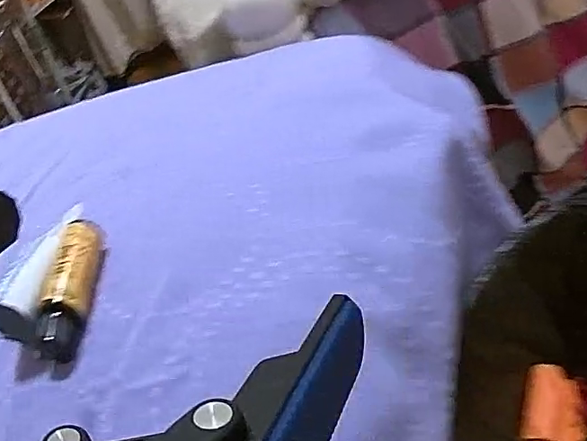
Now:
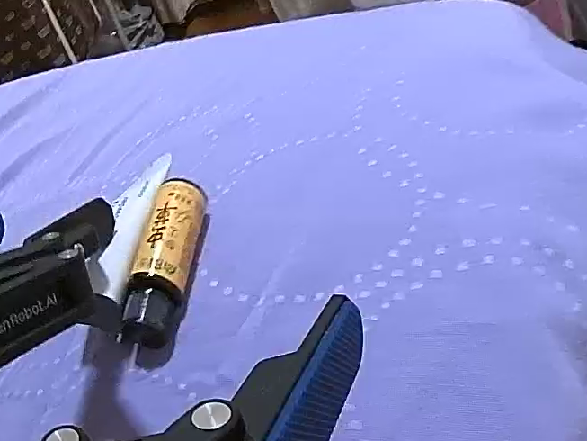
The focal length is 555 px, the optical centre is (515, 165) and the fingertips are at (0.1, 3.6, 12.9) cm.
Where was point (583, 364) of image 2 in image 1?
[403, 359]
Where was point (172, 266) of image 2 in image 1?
[73, 293]
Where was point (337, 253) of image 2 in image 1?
[195, 273]
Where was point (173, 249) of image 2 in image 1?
[74, 279]
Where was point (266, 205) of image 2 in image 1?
[147, 237]
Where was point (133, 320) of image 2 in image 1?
[44, 339]
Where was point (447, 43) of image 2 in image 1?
[303, 81]
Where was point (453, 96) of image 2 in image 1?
[301, 129]
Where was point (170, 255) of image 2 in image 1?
[72, 284]
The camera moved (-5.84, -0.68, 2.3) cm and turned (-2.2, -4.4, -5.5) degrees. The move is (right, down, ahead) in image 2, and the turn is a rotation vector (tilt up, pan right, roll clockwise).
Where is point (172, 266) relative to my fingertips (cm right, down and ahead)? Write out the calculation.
In image 1: (73, 293)
Lens distortion: too large to triangulate
Estimated depth ~ 17.6 cm
Right of the camera ~ -12.8 cm
Down from the camera ~ 3.8 cm
Offset = (right, down, depth) - fingertips = (-12.8, 3.8, 17.6) - (0.1, 3.6, 12.9) = (-12.9, 0.2, 4.7) cm
Would the fingertips close on that exact spot? no
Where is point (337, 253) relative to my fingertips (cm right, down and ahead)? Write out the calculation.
In image 1: (195, 273)
Lens distortion: too large to triangulate
Estimated depth ~ 19.6 cm
Right of the camera ~ -6.6 cm
Down from the camera ~ 3.3 cm
Offset = (right, down, depth) - fingertips = (-6.6, 3.3, 19.6) - (0.1, 3.6, 12.9) = (-6.7, -0.3, 6.7) cm
Would the fingertips close on that exact spot? no
